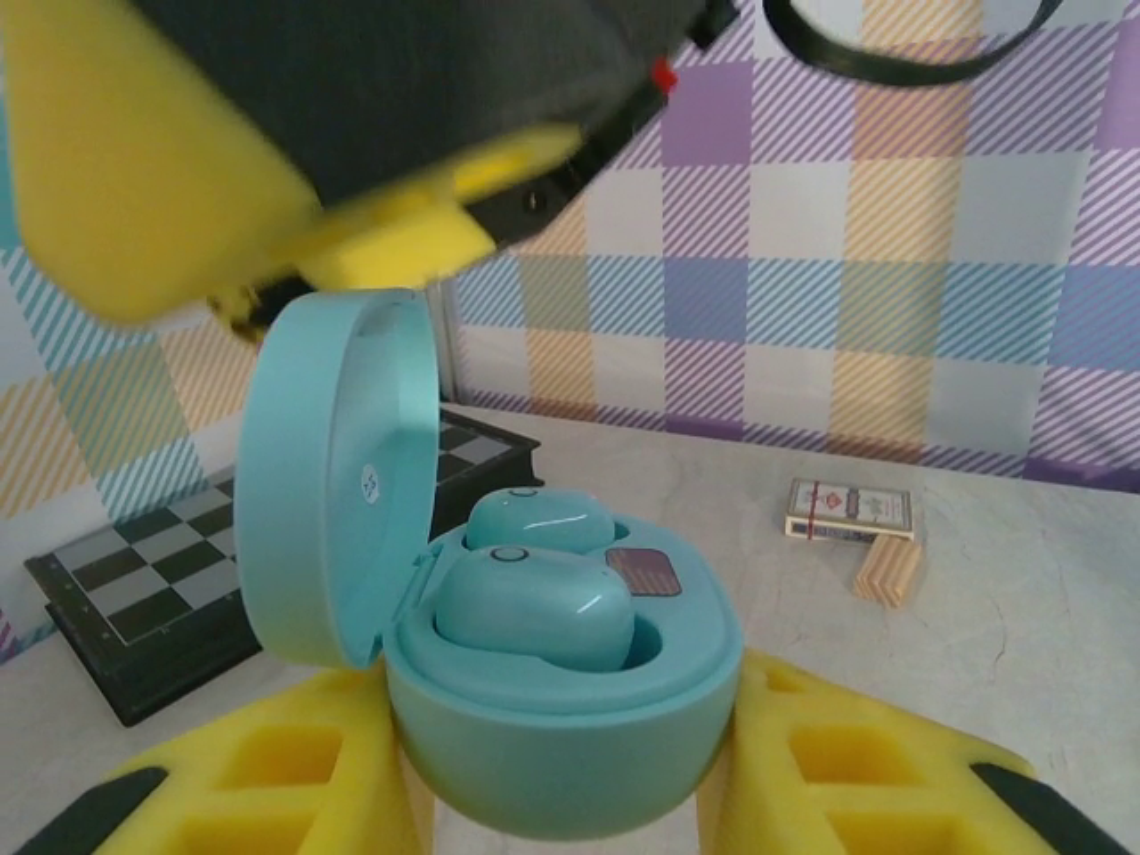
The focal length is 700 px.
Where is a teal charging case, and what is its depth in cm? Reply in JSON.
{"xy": [544, 749], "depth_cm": 5.9}
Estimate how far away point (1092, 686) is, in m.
0.378
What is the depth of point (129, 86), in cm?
6.1
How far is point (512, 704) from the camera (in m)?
0.060
